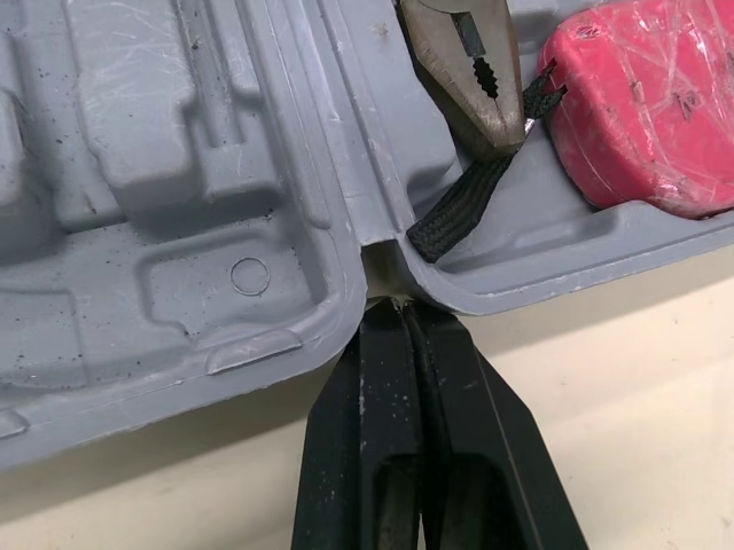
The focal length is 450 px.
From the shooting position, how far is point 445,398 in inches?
2.58

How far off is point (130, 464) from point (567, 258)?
0.314ft

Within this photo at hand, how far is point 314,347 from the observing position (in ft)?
0.250

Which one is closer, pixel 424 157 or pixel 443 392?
pixel 443 392

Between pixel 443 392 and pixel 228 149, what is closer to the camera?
pixel 443 392

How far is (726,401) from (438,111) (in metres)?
0.103

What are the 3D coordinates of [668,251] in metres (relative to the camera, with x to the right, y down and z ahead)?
(0.067, -0.006, 0.099)

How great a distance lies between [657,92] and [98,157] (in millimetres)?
122

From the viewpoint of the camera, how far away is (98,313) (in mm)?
82

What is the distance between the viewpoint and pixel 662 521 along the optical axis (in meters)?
0.101

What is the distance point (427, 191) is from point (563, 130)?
1.65 inches

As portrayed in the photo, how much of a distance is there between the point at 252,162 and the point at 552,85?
0.075 metres

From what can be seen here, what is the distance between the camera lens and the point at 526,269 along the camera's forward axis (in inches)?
3.57

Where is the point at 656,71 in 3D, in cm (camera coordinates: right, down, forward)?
(6.9, -4.9, 10.5)

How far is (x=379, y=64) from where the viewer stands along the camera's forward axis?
9.5 centimetres

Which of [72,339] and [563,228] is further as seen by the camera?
[563,228]

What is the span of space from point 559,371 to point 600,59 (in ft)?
0.244

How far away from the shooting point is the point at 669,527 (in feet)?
0.333

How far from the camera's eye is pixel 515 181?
0.109 metres

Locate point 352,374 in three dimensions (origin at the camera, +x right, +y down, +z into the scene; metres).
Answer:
(-0.003, 0.016, 0.077)

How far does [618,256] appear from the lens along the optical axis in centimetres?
9.5
